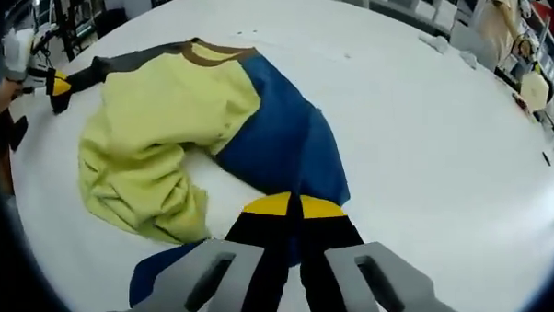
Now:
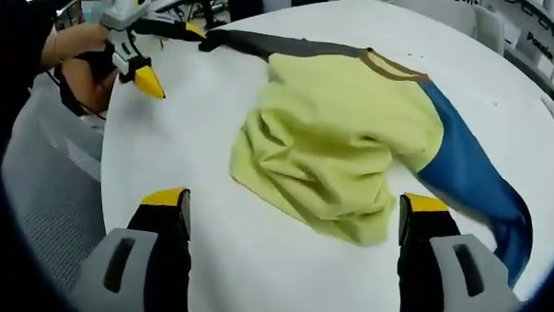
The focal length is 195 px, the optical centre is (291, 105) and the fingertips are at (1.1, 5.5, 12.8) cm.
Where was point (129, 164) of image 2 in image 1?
out of view
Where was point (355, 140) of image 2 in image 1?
[138, 152]
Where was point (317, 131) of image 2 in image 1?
[113, 151]
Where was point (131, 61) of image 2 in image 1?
out of view
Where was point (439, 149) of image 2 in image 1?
[241, 127]
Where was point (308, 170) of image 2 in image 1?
[114, 189]
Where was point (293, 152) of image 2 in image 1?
[108, 174]
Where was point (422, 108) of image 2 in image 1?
[239, 86]
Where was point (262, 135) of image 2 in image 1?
[86, 166]
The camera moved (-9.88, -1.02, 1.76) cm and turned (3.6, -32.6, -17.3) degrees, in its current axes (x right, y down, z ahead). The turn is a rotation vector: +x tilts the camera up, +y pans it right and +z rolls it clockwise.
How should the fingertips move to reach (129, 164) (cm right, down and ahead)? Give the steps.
In image 1: out of view, so can't triangulate
Estimated depth: about 17.4 cm
Right of the camera: about -20.6 cm
Down from the camera: about 7.5 cm
From the fingertips = (right, down, depth) - fingertips = (-20.6, 7.5, 17.4) - (1.1, 5.5, 12.8) = (-21.7, 2.0, 4.6) cm
Between the fingers? no
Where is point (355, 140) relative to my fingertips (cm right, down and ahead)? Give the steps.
In image 1: (138, 152)
Lens distortion: too large to triangulate
Estimated depth: about 15.1 cm
Right of the camera: about 5.2 cm
Down from the camera: about 2.8 cm
From the fingertips = (right, down, depth) - fingertips = (5.2, 2.8, 15.1) - (1.1, 5.5, 12.8) = (4.1, -2.7, 2.3) cm
Between the fingers? no
